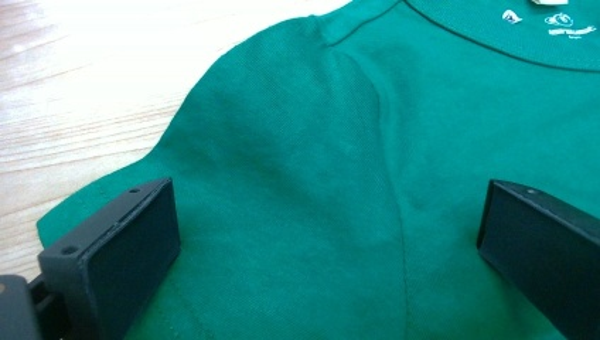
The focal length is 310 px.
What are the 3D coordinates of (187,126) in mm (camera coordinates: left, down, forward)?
(34, -13, 94)

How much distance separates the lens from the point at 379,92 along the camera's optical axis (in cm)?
10.6

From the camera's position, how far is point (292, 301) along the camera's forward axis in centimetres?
7.7

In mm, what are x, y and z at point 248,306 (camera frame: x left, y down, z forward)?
(13, 34, 76)

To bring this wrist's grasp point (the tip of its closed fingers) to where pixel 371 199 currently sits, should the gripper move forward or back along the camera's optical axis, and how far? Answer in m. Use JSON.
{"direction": "back", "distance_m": 0.025}

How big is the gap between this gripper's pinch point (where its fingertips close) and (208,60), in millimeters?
76

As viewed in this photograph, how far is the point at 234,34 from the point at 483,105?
10.8cm

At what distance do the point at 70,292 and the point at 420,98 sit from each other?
0.353 ft

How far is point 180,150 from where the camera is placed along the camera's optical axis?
0.094 meters

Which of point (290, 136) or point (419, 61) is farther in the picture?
point (419, 61)

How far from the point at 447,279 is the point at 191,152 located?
8.1 cm

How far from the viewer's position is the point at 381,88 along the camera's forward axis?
108mm

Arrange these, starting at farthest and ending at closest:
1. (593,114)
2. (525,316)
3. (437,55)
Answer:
(437,55) > (593,114) > (525,316)

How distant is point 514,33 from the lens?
0.134 metres

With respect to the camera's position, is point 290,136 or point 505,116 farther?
point 505,116

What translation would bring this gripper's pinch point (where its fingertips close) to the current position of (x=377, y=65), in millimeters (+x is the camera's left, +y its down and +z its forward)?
(-19, -46, 3)

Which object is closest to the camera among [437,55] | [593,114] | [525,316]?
[525,316]

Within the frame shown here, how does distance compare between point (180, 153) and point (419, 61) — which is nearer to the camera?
point (180, 153)

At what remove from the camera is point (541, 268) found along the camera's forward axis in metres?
0.068

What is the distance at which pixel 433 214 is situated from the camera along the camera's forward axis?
3.47 inches

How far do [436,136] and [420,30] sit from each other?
0.202ft

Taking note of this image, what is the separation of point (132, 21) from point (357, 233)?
5.58 inches

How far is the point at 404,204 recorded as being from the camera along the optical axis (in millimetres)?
89

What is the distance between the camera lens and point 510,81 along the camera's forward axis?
122 mm

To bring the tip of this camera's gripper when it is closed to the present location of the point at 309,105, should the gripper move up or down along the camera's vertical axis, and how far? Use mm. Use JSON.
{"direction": "up", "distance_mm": 26}

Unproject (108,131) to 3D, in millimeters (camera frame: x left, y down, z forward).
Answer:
(73, -15, 116)

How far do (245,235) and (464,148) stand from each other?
0.074 m
